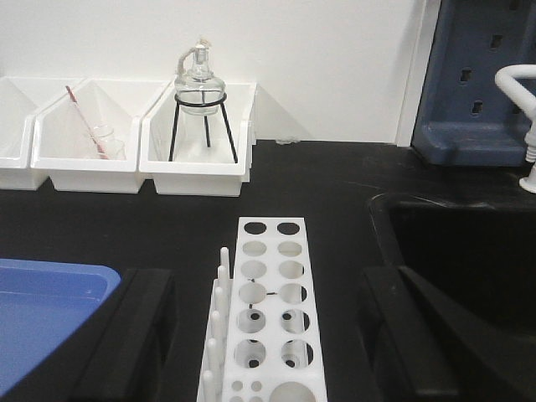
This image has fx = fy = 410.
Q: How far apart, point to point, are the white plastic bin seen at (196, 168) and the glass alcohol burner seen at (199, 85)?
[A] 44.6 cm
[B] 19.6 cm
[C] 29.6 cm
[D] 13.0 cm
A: [D] 13.0 cm
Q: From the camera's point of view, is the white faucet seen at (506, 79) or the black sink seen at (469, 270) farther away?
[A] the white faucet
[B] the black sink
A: [B] the black sink
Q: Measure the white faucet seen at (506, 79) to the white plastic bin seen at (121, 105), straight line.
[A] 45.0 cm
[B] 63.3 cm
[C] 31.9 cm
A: [B] 63.3 cm
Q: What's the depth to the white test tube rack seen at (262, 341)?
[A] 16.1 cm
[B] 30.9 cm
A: [B] 30.9 cm
